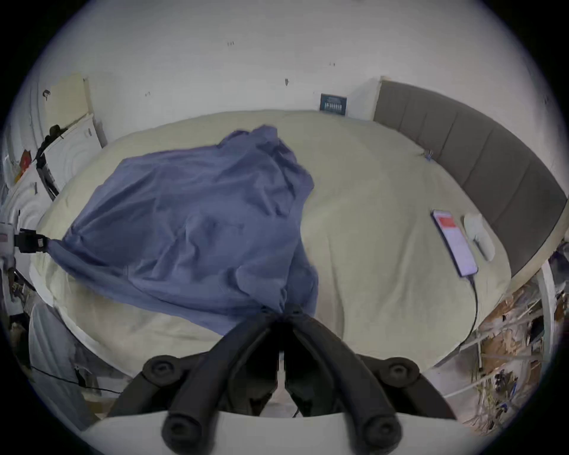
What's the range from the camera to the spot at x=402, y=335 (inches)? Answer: 5.6 in.
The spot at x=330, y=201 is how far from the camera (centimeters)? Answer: 27.9 cm.
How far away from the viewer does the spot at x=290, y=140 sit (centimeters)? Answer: 45.2 cm.
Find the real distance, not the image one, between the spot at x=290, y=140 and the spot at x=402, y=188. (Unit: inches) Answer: 13.0 in.
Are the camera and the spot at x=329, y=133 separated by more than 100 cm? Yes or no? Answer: No.
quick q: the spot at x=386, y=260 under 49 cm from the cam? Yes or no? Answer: Yes.
